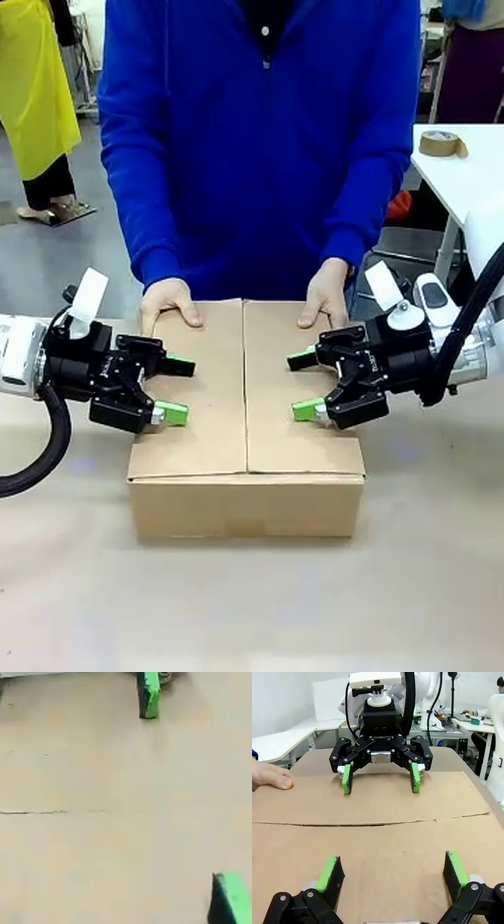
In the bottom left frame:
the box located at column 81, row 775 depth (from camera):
8.5 inches.
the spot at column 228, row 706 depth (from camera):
10.2 inches.
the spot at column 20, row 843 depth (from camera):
6.7 inches.
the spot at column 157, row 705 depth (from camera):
9.6 inches.
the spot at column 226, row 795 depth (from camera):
7.7 inches.
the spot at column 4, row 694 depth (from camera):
10.6 inches.
